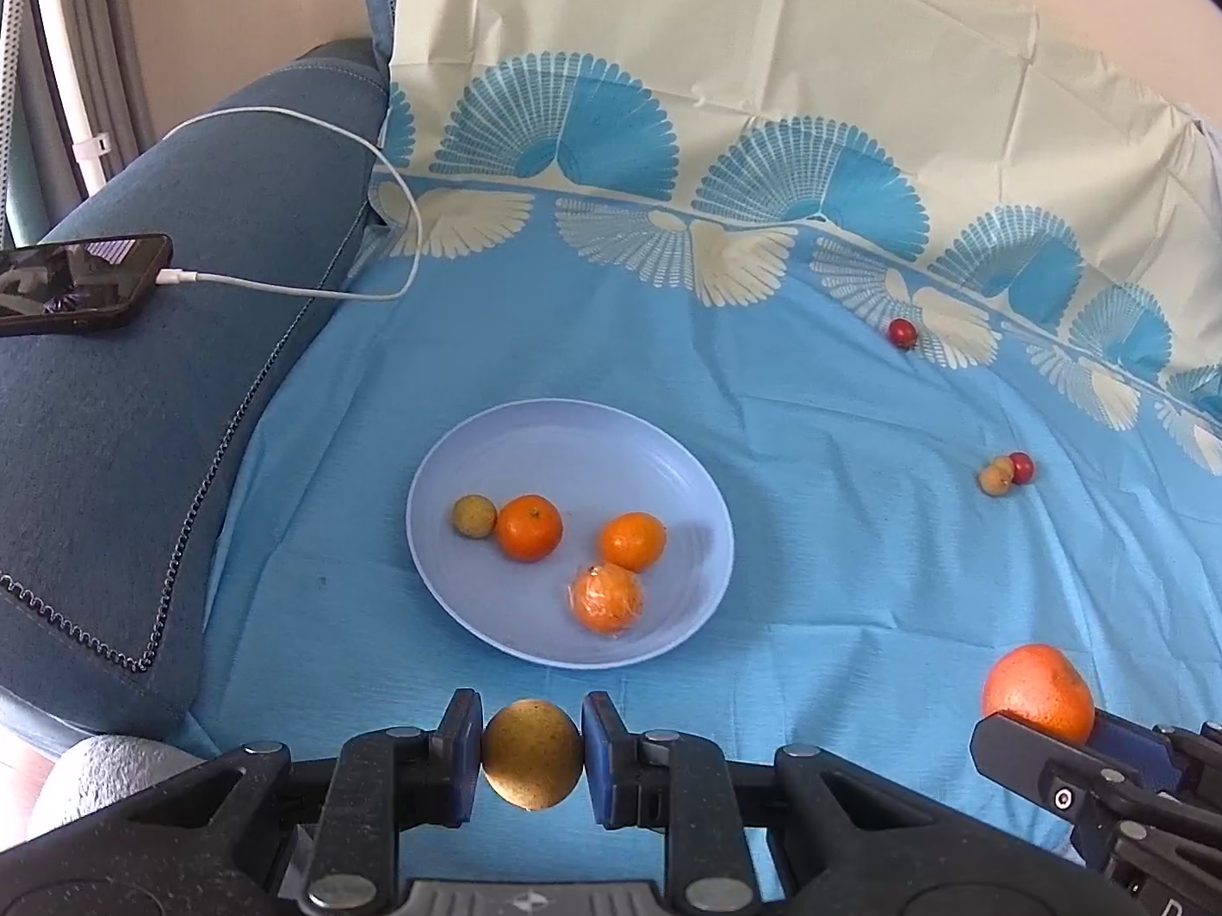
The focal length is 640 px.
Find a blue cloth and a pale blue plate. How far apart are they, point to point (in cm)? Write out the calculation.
Blue cloth: at (880, 586), depth ≈ 39.9 cm
Pale blue plate: at (593, 458), depth ≈ 42.9 cm
Difference across the image ≈ 21.8 cm
Depth difference = 42.9 - 39.9 = 3.0 cm
Straight-line distance = √(difference across the image² + depth difference²) = √(21.8² + 3.0²) = 22.0 cm
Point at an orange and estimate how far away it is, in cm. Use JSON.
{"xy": [1033, 683], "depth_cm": 13.6}
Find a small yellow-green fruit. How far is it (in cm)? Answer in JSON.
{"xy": [531, 742], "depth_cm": 12.3}
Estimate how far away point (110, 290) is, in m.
0.26
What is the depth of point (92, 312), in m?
0.25
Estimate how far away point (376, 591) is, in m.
0.37
